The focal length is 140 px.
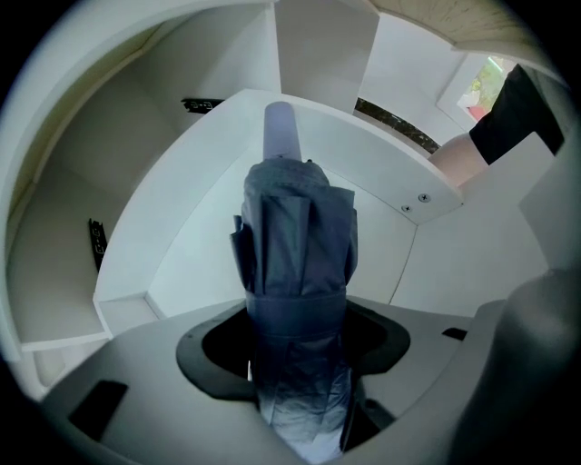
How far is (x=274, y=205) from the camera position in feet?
0.23

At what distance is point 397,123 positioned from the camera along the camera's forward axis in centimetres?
67.7

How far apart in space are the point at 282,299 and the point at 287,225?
4.0 centimetres

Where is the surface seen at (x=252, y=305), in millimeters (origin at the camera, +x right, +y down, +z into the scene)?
(-23, 46, 75)

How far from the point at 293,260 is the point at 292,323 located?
0.122ft

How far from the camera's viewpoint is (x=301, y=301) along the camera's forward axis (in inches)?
2.72

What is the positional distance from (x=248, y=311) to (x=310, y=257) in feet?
0.17

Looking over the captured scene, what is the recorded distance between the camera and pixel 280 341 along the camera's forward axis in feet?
0.23

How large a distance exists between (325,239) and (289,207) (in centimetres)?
2.6

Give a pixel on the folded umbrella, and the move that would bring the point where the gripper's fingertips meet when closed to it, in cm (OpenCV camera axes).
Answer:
(297, 258), offset (-0.5, -3.9, -4.1)

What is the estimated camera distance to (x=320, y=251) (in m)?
0.07

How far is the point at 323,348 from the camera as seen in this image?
0.07 metres

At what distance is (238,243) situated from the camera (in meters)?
0.07

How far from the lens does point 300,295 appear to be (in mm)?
69

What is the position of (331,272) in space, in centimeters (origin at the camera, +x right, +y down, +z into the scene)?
(2.3, 2.4, 7.2)

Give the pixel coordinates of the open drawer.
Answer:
(177, 237)
